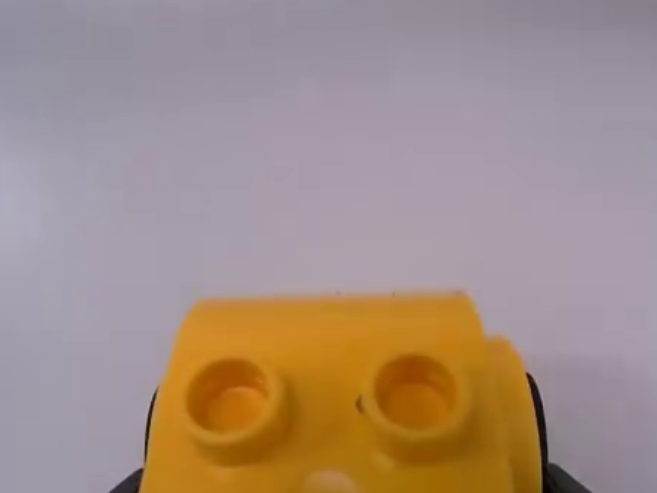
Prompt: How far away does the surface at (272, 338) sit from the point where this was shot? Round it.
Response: 0.08 meters

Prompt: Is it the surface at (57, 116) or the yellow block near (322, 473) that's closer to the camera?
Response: the yellow block near (322, 473)

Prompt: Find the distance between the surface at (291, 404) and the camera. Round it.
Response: 0.07 meters

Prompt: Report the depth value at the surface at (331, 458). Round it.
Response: 0.07 meters

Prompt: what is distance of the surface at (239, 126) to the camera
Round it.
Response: 0.18 meters

